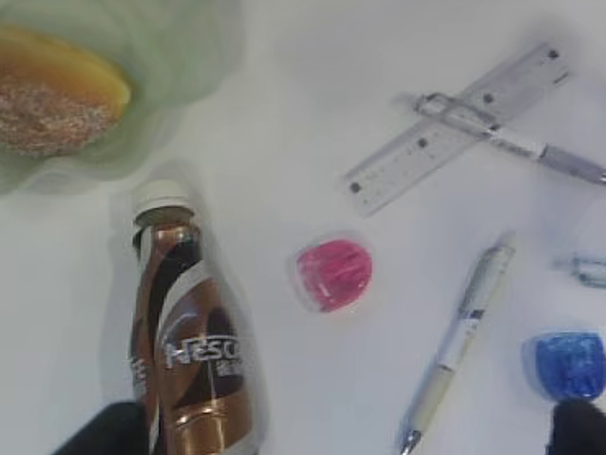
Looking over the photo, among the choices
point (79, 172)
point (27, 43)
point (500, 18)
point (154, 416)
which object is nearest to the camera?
point (154, 416)

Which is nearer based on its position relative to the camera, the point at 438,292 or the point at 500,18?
the point at 438,292

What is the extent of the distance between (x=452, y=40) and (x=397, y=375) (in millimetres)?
221

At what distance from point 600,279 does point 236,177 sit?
8.96 inches

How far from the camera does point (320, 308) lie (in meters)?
0.47

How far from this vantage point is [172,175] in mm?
491

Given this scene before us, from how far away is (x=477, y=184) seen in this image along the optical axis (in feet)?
1.63

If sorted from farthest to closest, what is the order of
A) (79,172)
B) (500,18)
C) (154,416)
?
(500,18), (79,172), (154,416)

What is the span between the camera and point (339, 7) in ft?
1.73

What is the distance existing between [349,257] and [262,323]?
0.208ft

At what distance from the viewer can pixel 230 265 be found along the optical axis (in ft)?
1.57

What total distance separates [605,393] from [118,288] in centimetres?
29.0

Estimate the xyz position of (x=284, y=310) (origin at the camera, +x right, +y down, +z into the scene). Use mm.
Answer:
(-11, 49, 471)

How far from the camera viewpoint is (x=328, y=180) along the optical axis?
0.49 m

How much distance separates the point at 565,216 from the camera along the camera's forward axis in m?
0.49

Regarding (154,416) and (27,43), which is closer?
(154,416)

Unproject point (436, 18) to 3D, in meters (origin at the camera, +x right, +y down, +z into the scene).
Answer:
(0.087, -0.136, 0.528)

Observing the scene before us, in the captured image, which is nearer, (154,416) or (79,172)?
(154,416)

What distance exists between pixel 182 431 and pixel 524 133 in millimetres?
279

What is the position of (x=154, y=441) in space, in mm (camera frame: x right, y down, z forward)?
(-73, 106, 402)

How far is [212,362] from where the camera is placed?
409mm

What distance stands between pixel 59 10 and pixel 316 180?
194 millimetres

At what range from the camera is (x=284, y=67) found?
514mm
